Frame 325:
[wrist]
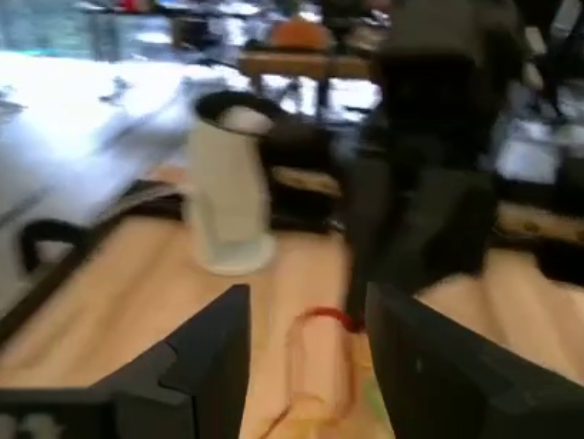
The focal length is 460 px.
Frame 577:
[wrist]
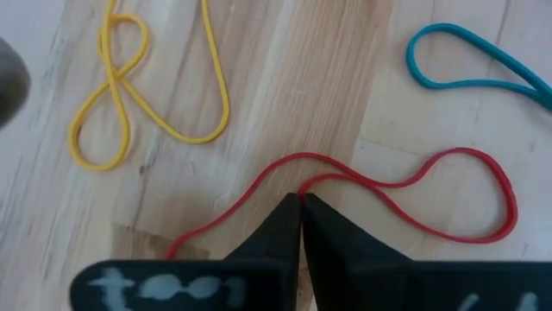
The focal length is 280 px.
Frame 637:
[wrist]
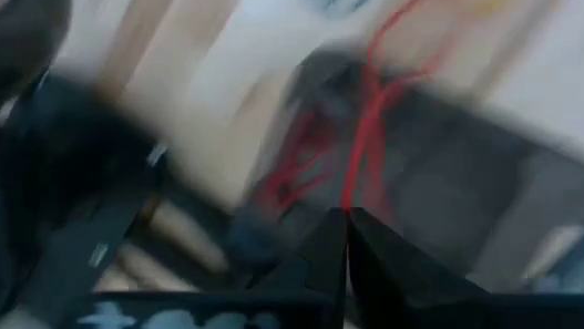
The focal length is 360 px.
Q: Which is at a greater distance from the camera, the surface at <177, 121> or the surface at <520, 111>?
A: surface at <177, 121>
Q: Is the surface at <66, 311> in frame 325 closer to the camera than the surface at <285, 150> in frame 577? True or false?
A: False.
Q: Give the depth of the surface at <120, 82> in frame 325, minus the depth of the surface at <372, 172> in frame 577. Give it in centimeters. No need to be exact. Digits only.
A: 445
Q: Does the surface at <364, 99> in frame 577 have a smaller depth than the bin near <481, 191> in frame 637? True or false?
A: True.
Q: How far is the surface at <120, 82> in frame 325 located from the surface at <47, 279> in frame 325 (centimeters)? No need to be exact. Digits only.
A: 452
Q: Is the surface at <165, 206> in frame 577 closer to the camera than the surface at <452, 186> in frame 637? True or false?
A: True.
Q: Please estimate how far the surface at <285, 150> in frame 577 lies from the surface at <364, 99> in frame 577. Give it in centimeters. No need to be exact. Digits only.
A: 3
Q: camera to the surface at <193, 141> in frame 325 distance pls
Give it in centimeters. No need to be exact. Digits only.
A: 49
